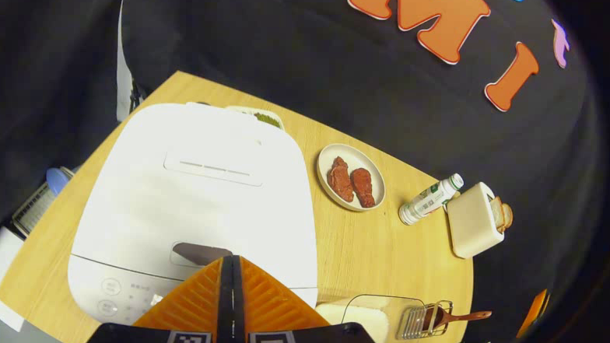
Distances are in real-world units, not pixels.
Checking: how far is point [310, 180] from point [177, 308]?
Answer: 50.3 cm
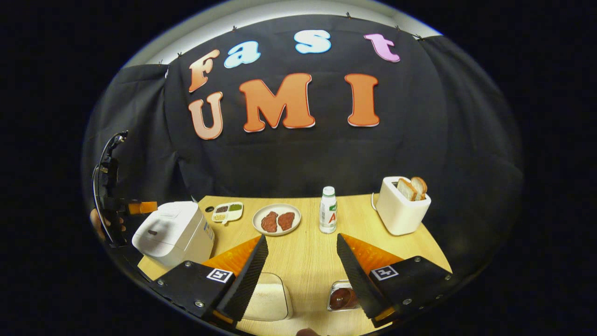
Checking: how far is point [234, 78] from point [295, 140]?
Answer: 52.2 cm
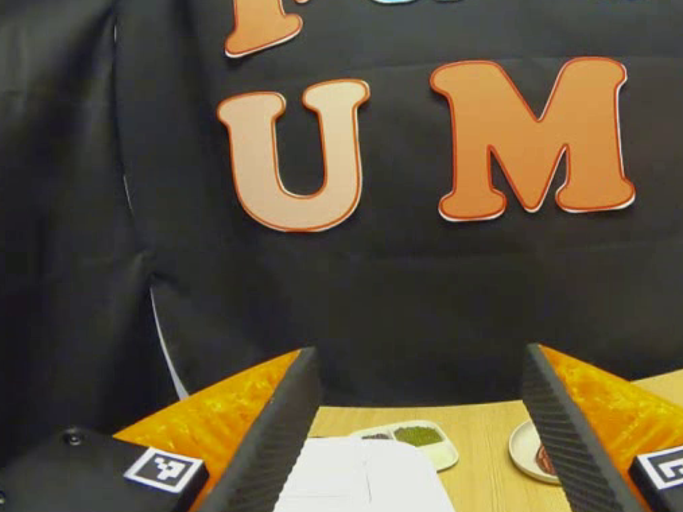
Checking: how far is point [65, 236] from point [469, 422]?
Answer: 85.5 cm
